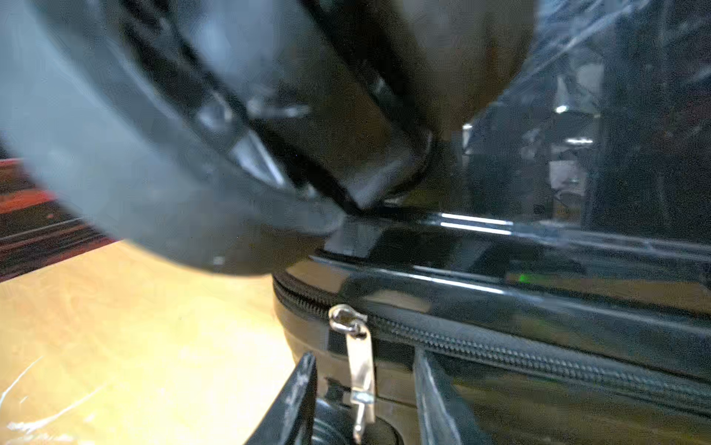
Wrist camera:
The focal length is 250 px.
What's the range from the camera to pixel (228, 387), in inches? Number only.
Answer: 8.9
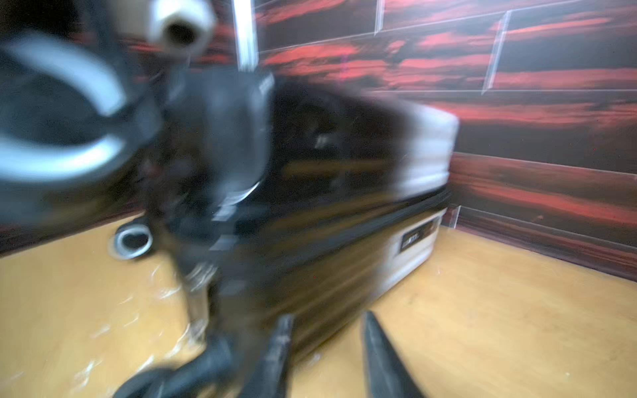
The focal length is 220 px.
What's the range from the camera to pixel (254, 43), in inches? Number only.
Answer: 27.9
